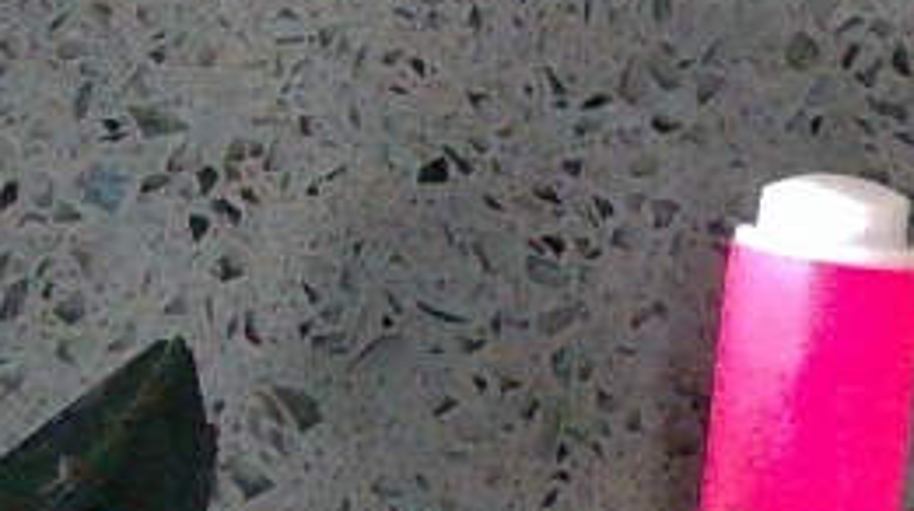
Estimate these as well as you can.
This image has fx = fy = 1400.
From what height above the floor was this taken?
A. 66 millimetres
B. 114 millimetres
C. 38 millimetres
B.
